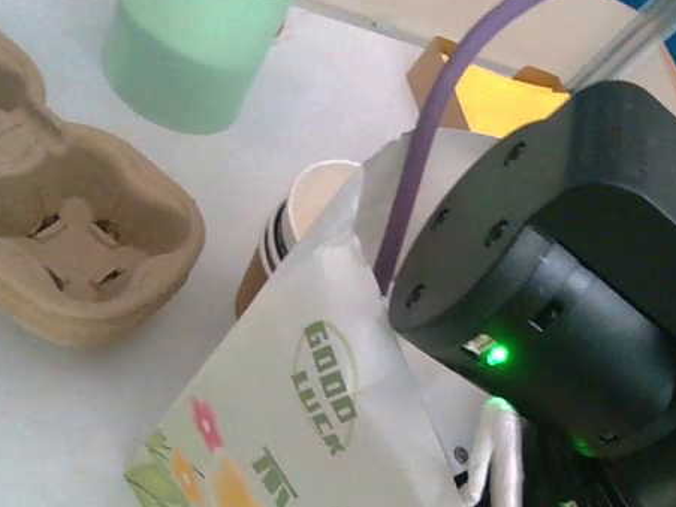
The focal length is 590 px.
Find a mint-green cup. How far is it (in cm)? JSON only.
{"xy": [189, 41], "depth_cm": 38.3}
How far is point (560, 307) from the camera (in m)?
0.113
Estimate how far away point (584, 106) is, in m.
0.114
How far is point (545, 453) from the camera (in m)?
0.180
